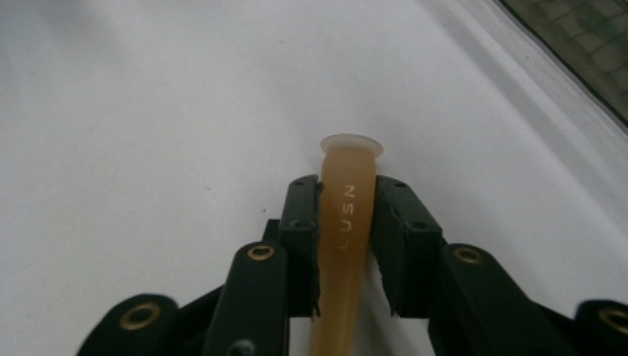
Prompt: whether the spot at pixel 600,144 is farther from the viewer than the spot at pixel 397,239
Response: Yes

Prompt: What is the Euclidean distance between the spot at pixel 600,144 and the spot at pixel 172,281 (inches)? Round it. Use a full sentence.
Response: Measured point to point, the spot at pixel 600,144 and the spot at pixel 172,281 are 6 in apart.

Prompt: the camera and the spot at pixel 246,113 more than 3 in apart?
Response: Yes

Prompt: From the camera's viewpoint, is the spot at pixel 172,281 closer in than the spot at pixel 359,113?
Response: Yes

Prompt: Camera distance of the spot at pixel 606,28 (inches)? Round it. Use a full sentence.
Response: The distance between the lens and the spot at pixel 606,28 is 4 in.

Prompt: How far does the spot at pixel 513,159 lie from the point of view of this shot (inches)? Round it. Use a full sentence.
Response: The depth of the spot at pixel 513,159 is 5 in.

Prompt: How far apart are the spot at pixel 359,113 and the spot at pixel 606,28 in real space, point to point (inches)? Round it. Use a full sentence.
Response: As the crow flies, the spot at pixel 359,113 to the spot at pixel 606,28 is 4 in.

